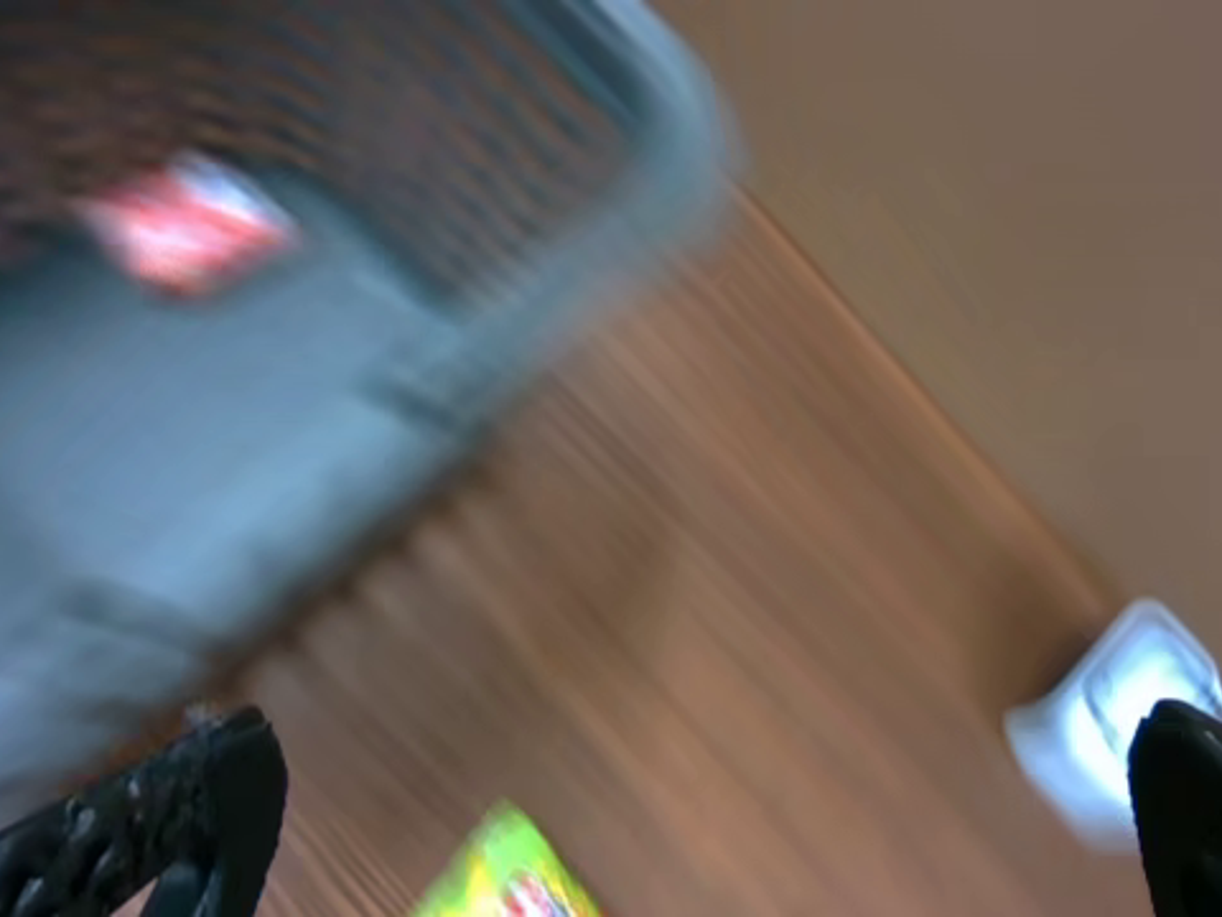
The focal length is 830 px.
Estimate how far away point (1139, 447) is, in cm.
57.9
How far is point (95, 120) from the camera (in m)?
0.420
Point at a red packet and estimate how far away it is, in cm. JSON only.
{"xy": [187, 225], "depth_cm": 47.1}
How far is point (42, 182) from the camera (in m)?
0.422
